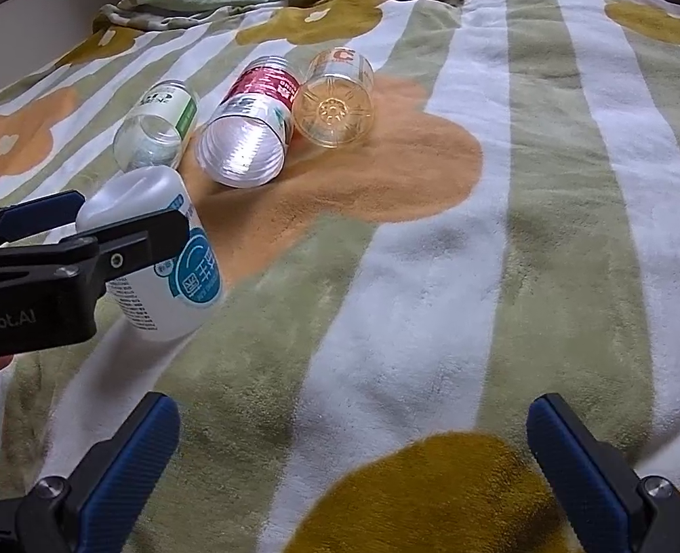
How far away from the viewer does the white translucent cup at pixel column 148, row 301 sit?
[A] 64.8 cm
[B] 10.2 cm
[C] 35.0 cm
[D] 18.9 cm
D
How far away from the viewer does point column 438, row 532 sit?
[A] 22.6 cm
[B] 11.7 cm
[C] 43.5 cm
B
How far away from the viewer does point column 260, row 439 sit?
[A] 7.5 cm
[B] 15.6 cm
B
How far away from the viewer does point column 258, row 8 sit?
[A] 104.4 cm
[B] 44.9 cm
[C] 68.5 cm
C
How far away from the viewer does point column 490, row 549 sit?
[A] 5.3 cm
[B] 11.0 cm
B
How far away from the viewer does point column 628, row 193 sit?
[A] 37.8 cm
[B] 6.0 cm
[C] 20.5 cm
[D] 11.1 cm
C
